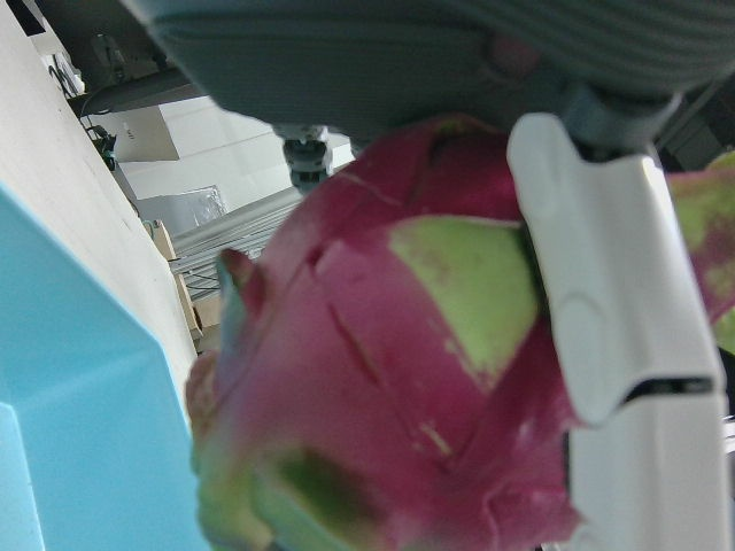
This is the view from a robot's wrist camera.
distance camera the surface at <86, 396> I'd estimate 35.9 cm.
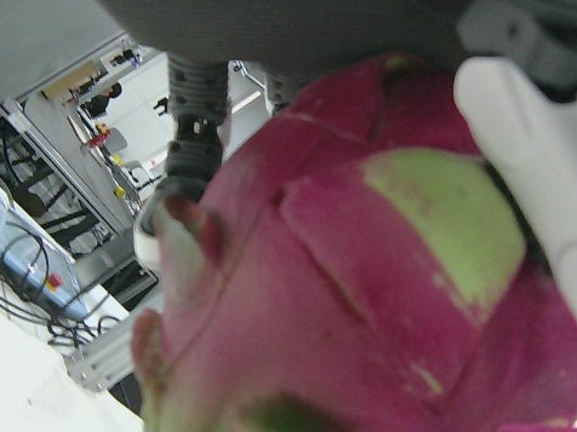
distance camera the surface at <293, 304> I'd estimate 8.6 cm.
